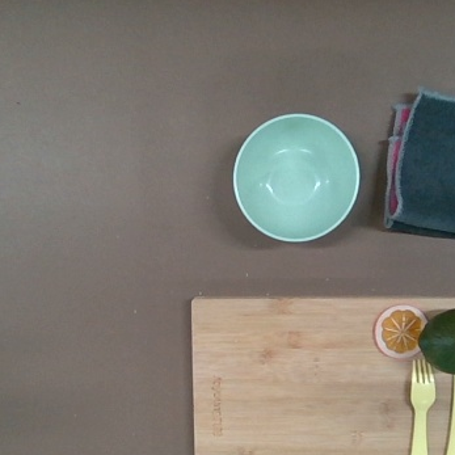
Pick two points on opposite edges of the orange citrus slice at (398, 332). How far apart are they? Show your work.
Actual size ≈ 5.6 cm
Endpoints: (392, 357), (405, 306)
Size in the image = sqrt((405 - 392)^2 + (357 - 306)^2) = 53 px
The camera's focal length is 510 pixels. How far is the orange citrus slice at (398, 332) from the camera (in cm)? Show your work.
Depth = focal length * actual size / size in the image = 510 * 5.6 / 53 = 53.9 cm
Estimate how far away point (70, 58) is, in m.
0.534
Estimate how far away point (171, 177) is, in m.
0.545
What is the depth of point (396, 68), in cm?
51.8
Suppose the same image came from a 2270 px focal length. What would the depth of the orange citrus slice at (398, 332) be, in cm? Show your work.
Depth = focal length * actual size / size in the image = 2270 * 5.6 / 53 = 239.8 cm
